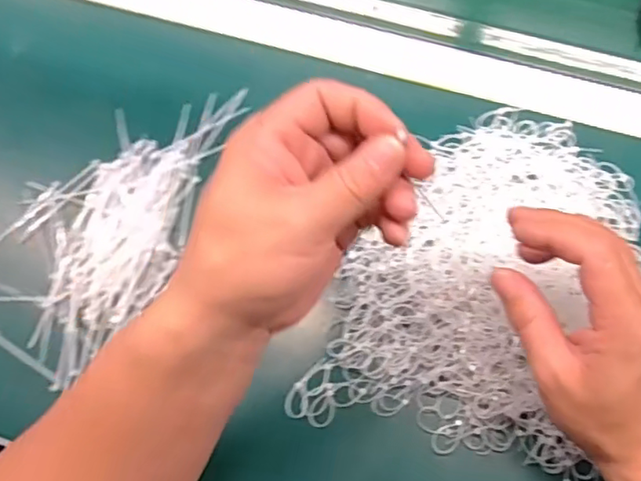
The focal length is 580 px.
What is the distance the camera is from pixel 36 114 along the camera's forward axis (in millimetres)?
532

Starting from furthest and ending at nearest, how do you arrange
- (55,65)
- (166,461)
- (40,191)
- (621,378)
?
(55,65) → (40,191) → (166,461) → (621,378)

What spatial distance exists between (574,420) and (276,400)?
0.663 ft

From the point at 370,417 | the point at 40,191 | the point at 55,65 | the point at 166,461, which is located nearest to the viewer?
the point at 166,461

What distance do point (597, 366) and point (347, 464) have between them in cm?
18.6

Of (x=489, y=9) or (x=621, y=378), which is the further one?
(x=489, y=9)

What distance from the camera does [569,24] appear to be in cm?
50.1

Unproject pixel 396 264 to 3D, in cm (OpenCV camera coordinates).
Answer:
(5.5, 1.7, 40.0)

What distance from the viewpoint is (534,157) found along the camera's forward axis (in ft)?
1.343

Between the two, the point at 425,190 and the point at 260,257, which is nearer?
the point at 260,257

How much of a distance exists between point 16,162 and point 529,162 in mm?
389

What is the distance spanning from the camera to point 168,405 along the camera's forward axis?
0.948 ft

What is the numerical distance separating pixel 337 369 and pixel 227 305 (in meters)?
0.148

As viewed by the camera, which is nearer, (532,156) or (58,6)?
(532,156)

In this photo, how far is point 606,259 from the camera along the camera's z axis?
9.62 inches

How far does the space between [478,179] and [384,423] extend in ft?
0.602

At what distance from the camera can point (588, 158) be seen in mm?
411

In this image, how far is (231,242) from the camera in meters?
0.260

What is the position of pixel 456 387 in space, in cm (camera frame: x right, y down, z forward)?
(9.0, 9.7, 36.5)

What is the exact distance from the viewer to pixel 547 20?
50.7 centimetres

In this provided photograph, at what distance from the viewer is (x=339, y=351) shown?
39.7 centimetres

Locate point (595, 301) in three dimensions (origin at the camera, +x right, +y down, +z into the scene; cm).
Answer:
(13.0, 2.8, 24.9)

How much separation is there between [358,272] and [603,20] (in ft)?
1.070
